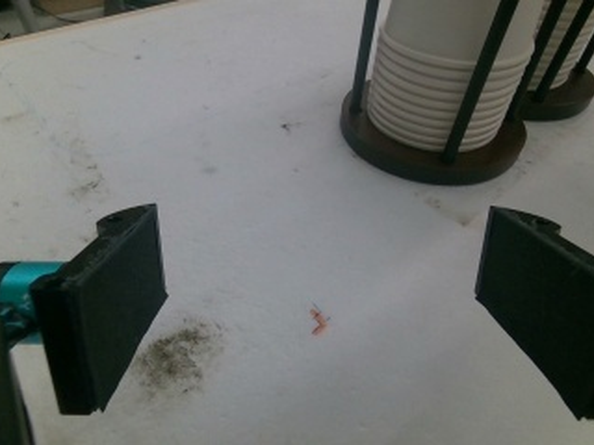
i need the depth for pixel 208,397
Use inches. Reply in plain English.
The distance from the camera to pixel 208,397 is 5.3 in.
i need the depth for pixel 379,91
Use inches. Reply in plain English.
The distance from the camera to pixel 379,91 is 8.7 in.
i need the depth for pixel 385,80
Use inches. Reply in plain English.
The distance from the camera to pixel 385,80 is 8.4 in.
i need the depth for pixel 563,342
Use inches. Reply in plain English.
The distance from the camera to pixel 563,342 is 2.9 in.
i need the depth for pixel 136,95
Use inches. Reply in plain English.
The distance from the camera to pixel 136,95 is 10.8 in.
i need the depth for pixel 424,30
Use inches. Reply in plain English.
The distance from the camera to pixel 424,30 is 7.3 in.
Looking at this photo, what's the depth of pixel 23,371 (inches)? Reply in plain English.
Pixel 23,371 sits 5.3 in from the camera.
